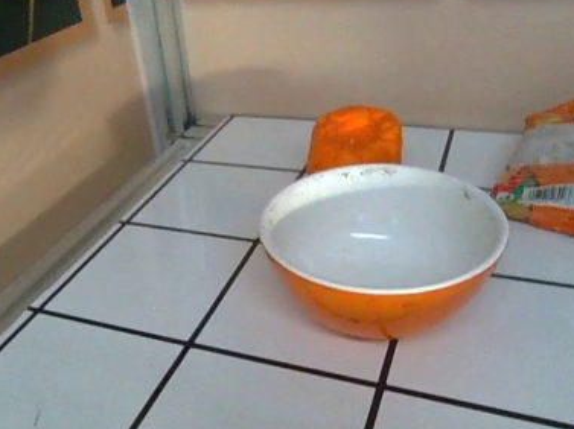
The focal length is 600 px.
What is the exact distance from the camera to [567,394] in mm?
270

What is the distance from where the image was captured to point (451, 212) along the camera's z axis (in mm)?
321

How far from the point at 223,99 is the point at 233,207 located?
0.719 ft

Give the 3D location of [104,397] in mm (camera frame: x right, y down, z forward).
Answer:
(-88, 88, 279)

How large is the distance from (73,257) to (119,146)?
0.649ft

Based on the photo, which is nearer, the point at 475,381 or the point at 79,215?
the point at 475,381

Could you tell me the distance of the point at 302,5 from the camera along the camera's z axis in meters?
0.546

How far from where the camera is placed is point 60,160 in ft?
1.571

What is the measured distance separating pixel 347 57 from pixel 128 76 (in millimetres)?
205

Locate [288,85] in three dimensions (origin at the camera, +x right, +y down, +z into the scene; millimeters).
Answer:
(1, -122, 585)

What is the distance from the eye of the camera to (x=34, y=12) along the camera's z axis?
0.443 metres

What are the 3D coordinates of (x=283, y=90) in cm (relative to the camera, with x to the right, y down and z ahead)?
(-0.4, -11.8, 58.7)

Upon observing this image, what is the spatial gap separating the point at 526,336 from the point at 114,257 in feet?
0.800

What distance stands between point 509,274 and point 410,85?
0.250 metres

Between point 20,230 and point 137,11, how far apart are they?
24.0 cm

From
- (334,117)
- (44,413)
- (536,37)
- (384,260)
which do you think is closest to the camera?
(44,413)

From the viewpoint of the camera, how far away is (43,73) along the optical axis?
45.5 centimetres

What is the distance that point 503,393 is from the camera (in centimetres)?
27.2

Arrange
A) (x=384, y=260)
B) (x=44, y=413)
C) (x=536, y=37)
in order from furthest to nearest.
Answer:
(x=536, y=37) → (x=384, y=260) → (x=44, y=413)

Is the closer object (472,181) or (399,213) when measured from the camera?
(399,213)

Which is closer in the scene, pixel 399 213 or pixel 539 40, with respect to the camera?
pixel 399 213

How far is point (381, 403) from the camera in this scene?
26.9 cm

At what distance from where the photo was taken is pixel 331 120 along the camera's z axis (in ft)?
1.364
